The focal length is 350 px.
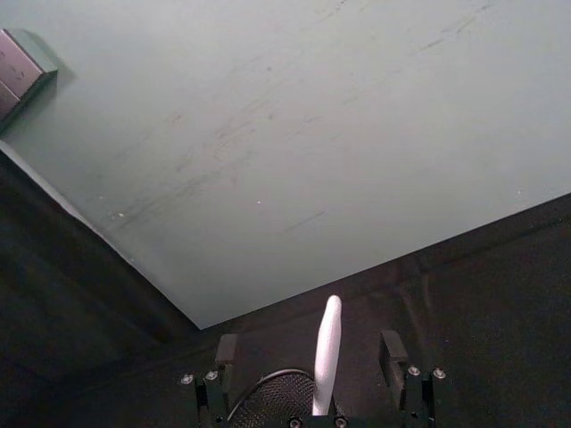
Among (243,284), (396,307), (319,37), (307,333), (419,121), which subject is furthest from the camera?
(243,284)

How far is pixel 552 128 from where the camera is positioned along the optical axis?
0.604 meters

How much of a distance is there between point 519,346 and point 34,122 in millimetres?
918

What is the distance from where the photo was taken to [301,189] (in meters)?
0.740

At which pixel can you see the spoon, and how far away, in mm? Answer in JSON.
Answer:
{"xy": [327, 339], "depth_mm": 151}

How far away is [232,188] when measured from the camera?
76.4 cm

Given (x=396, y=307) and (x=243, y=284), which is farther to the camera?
(x=243, y=284)

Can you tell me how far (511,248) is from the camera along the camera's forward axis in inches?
13.33

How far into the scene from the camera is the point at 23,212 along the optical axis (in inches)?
31.04

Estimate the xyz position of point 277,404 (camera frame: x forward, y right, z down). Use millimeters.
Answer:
(251, -5, 137)

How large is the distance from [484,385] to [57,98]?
0.846 meters

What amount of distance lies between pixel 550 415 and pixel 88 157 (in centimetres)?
86.4

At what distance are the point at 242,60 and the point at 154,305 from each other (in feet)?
2.178

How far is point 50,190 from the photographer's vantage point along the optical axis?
2.742ft

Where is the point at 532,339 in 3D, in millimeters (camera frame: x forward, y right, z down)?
(269, 191, 97)

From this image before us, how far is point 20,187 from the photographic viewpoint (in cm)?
78.8

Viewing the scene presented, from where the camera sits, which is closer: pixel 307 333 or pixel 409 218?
pixel 307 333

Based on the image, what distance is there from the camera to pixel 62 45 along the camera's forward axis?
0.650 m
